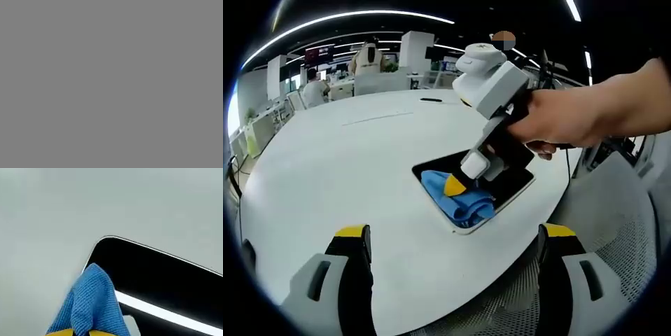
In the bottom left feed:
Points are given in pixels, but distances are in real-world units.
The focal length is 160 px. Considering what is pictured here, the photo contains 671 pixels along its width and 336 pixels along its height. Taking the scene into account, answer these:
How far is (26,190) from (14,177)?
6.5 centimetres

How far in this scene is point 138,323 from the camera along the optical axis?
0.131m

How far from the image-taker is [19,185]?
225mm

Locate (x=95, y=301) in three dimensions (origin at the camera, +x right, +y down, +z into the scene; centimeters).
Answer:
(-1.0, 3.3, 10.4)

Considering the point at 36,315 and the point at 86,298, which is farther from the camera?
the point at 36,315

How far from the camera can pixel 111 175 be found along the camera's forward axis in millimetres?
216

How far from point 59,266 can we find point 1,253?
8.7 centimetres

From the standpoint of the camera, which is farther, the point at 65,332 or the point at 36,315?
the point at 36,315

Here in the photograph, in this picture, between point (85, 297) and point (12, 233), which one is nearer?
point (85, 297)

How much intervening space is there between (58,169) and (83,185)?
7.0 centimetres

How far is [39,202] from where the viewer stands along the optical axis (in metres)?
0.201

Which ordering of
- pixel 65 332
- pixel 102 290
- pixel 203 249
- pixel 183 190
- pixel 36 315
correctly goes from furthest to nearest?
pixel 183 190 → pixel 203 249 → pixel 36 315 → pixel 102 290 → pixel 65 332

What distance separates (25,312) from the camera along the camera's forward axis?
13.8cm

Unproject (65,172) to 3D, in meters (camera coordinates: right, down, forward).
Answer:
(-0.067, -0.126, 0.226)

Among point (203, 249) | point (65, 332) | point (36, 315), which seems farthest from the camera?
point (203, 249)

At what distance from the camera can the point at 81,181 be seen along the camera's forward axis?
0.701ft

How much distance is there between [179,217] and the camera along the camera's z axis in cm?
18.1

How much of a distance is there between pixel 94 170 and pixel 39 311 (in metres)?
0.206

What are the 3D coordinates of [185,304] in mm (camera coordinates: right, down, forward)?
(72, 47, 136)

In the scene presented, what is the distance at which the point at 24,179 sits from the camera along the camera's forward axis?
231 millimetres

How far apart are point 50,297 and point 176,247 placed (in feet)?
0.459

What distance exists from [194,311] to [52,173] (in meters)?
0.269

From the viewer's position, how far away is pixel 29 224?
18.5cm
